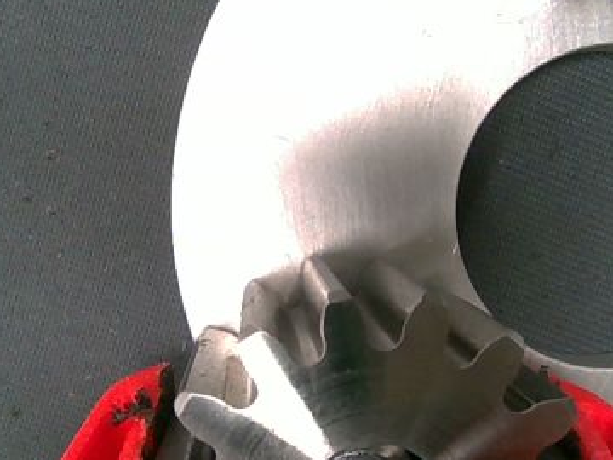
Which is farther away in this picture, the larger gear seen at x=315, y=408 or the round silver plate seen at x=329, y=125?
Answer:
It would be the round silver plate.
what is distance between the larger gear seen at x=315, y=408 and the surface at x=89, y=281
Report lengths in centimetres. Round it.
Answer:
roughly 6 centimeters
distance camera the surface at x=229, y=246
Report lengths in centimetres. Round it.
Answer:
Approximately 11 centimeters.
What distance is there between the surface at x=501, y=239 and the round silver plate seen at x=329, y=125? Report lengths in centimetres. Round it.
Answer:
4 centimeters
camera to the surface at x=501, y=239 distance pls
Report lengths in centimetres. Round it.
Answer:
11 centimeters, roughly.
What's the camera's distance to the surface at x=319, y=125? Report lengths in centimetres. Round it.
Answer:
Estimated at 10 centimeters.
